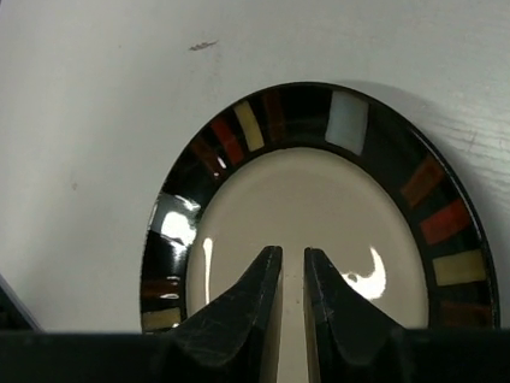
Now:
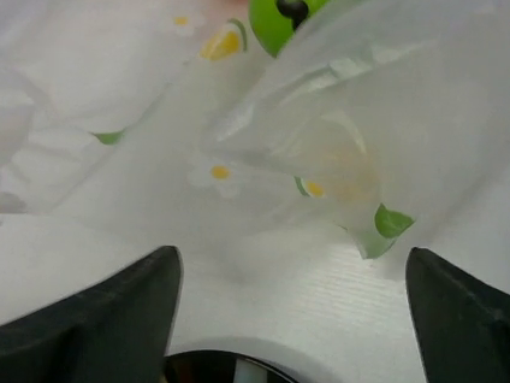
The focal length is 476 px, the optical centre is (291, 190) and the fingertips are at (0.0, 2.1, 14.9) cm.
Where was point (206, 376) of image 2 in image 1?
[297, 112]
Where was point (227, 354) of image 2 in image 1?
[324, 86]
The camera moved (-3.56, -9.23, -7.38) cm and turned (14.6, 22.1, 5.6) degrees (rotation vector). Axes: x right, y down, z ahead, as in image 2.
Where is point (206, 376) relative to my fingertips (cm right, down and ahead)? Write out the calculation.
Match in image 1: (297, 112)
Lens distortion: small
Corrected for the turn = (297, 112) rotated by (-14.6, -22.1, -5.6) degrees = (103, 244)
Parallax in y = 244 - 376 = -132 px
Pixels from centre = 244 - 190 = 54 px
Depth = (focal length * move down - pixels from centre * move ahead) / parallax = (476 * (-9.23) - 54 * (-7.38)) / (-132) = (-4393.48 - (-398.52)) / (-132) = -3994.96 / (-132) = 30.3 cm
Right of the camera = (x - centre x) * depth / focal length = (206 - 291) * 30.3 / 476 = -5.4 cm
Down from the camera = (y - centre y) * depth / focal length = (376 - 190) * 30.3 / 476 = 11.8 cm
Offset = (right, down, depth) - fingertips = (-5.4, 11.8, 30.3) - (0.0, 2.1, 14.9) = (-5.4, 9.7, 15.4) cm
Would the fingertips close on that exact spot? no
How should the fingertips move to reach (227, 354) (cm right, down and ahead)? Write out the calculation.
Match in image 1: (324, 86)
Lens distortion: small
Corrected for the turn = (324, 86) rotated by (-14.6, -22.1, -5.6) degrees = (131, 215)
Parallax in y = 215 - 354 = -139 px
Pixels from centre = 215 - 190 = 25 px
Depth = (focal length * move down - pixels from centre * move ahead) / parallax = (476 * (-9.23) - 25 * (-7.38)) / (-139) = (-4393.48 - (-184.5)) / (-139) = -4208.98 / (-139) = 30.3 cm
Right of the camera = (x - centre x) * depth / focal length = (227 - 291) * 30.3 / 476 = -4.1 cm
Down from the camera = (y - centre y) * depth / focal length = (354 - 190) * 30.3 / 476 = 10.4 cm
Offset = (right, down, depth) - fingertips = (-4.1, 10.4, 30.3) - (0.0, 2.1, 14.9) = (-4.1, 8.3, 15.4) cm
Would the fingertips close on that exact spot? no
